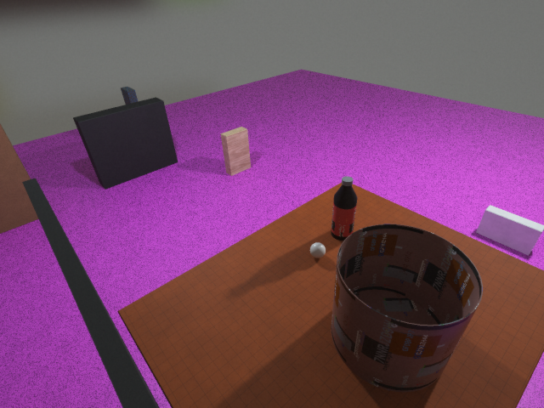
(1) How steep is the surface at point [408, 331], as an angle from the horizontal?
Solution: 90°
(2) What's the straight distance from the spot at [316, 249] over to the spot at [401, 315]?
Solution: 0.260 metres
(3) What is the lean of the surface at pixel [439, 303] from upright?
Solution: 1°
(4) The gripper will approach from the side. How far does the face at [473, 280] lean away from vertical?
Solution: 0°
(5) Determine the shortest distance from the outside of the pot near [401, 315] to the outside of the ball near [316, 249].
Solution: 0.135 metres
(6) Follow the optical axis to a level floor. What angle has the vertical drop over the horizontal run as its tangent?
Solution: 35°
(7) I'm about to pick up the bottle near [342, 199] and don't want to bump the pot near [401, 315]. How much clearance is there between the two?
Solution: 0.189 metres
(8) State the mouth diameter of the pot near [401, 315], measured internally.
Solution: 0.241 metres
